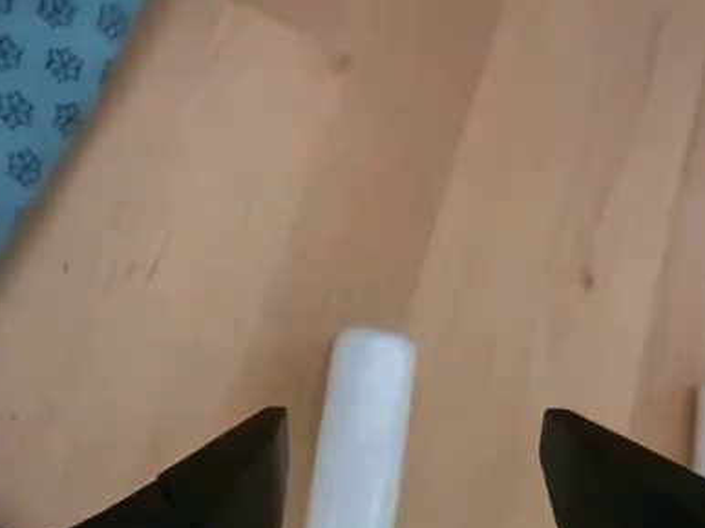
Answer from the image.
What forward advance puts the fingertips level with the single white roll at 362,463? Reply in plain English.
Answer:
Depth-wise, along the approach, the single white roll at 362,463 lies in front of the fingers by 6.5 centimeters.
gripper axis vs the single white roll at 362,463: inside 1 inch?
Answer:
No.
